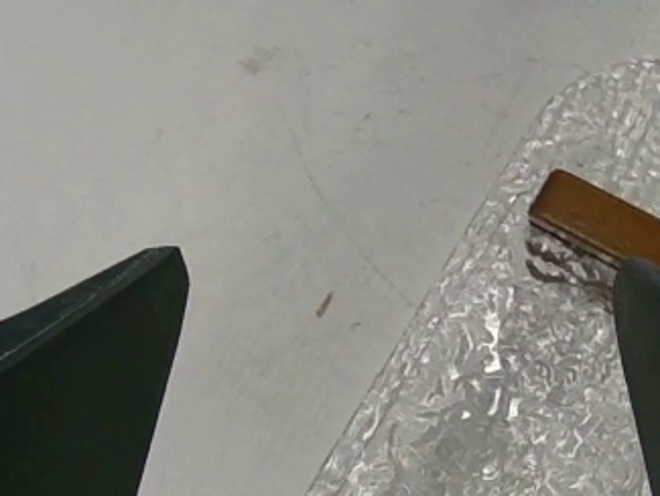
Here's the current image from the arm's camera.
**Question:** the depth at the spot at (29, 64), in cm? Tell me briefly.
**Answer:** The spot at (29, 64) sits about 44 centimetres away.

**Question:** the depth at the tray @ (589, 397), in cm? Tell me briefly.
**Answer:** The tray @ (589, 397) sits about 32 centimetres away.

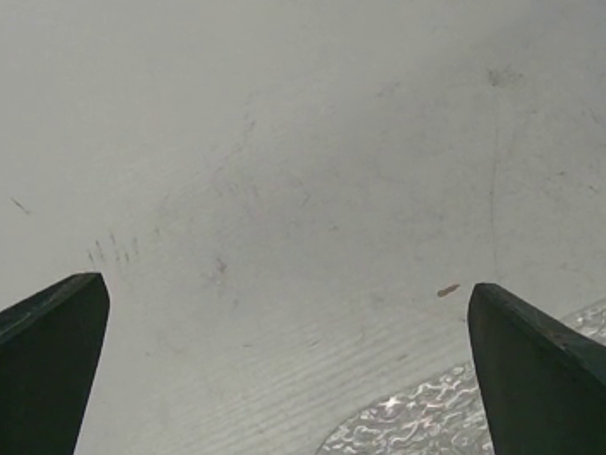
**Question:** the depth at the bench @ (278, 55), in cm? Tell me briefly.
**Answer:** The bench @ (278, 55) sits about 41 centimetres away.

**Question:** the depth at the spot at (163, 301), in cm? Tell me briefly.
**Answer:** The spot at (163, 301) sits about 38 centimetres away.

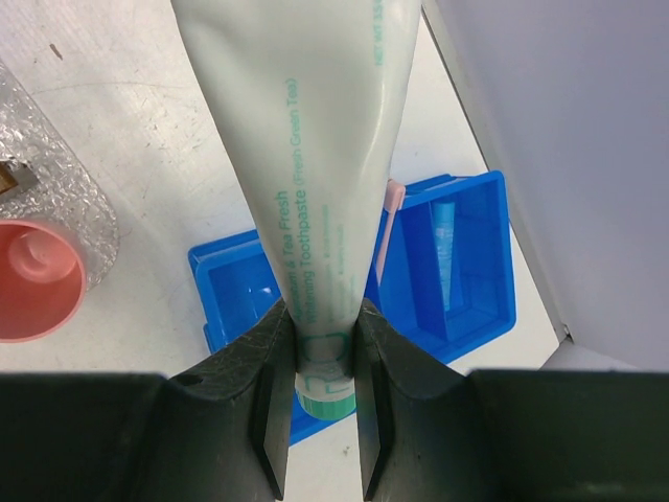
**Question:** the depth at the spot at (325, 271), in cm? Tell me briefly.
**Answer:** The spot at (325, 271) sits about 10 centimetres away.

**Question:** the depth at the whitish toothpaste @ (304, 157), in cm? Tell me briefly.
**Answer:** The whitish toothpaste @ (304, 157) sits about 9 centimetres away.

